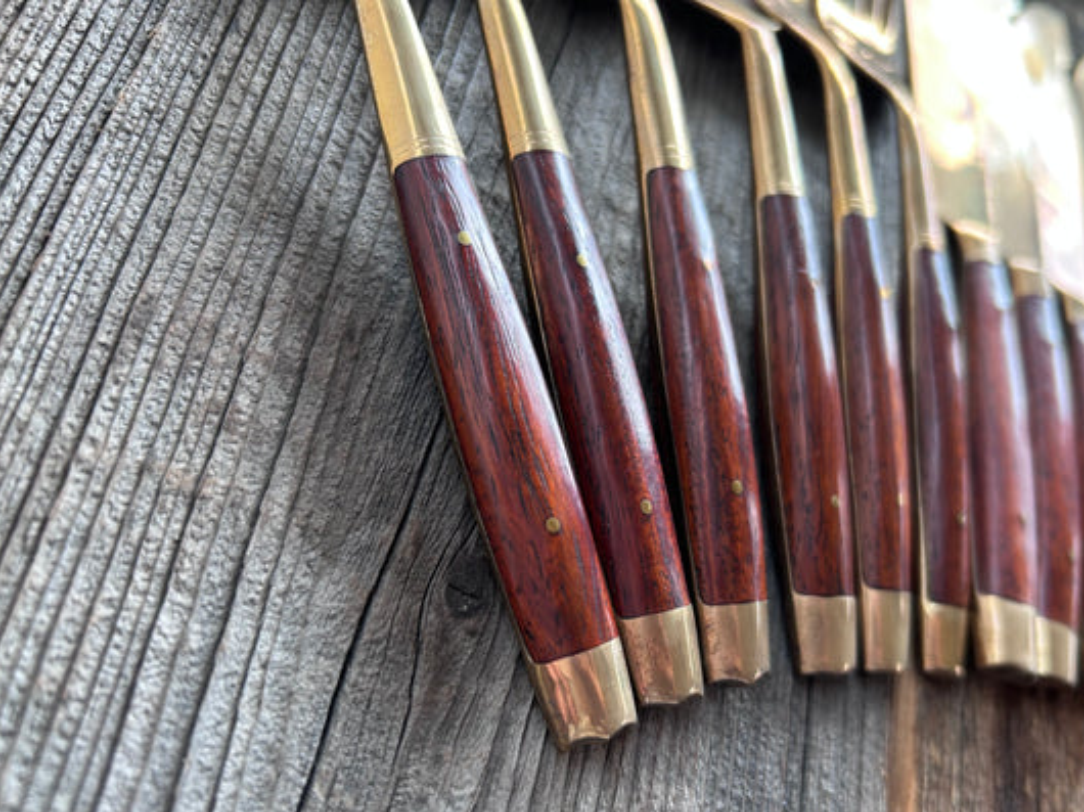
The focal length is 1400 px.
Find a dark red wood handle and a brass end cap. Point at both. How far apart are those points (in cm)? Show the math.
Dark red wood handle: pixel (502, 414), depth ≈ 22.0 cm
Brass end cap: pixel (585, 694), depth ≈ 22.1 cm
Offset in the image plane ≈ 4.6 cm
Depth offset = 22.1 - 22.0 = 0.1 cm
Distance = sqrt(offset in the image plane^2 + depth offset^2) = sqrt(4.6^2 + 0.1^2) = 4.6 cm
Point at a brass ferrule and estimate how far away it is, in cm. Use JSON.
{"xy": [770, 115], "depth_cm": 28.0}
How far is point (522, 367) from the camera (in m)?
0.223
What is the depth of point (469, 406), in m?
0.221
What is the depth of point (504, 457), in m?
0.219
